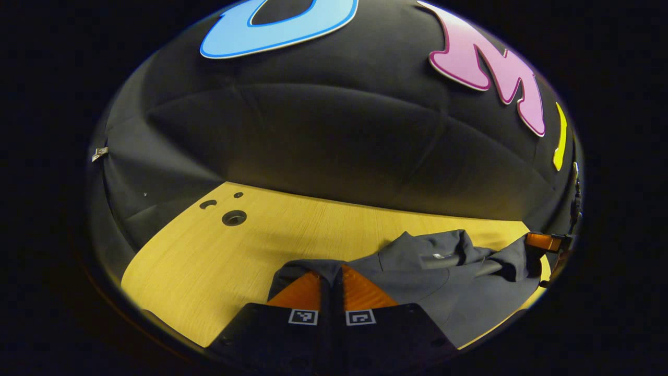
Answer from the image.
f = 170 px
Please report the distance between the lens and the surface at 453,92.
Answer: Around 150 mm.
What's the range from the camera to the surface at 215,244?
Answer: Around 198 mm.
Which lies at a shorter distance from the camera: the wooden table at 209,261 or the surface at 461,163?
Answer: The wooden table at 209,261.
